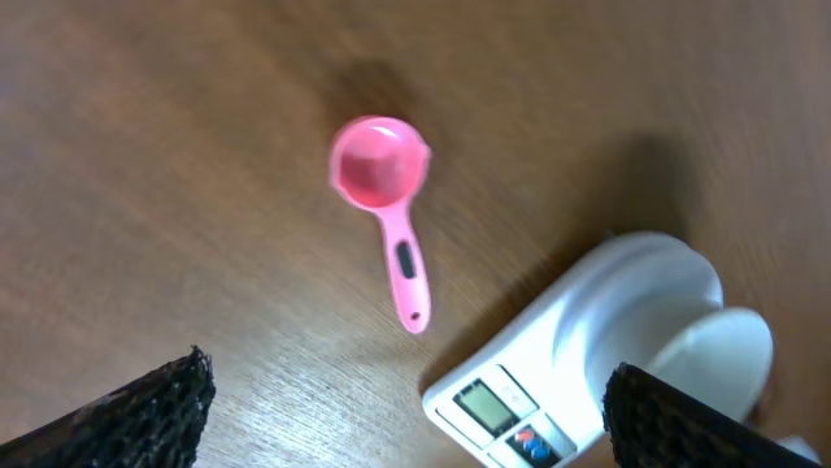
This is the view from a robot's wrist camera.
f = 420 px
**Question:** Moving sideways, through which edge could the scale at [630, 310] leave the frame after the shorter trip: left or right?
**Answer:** right

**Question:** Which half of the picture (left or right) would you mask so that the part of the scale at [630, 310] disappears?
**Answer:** right

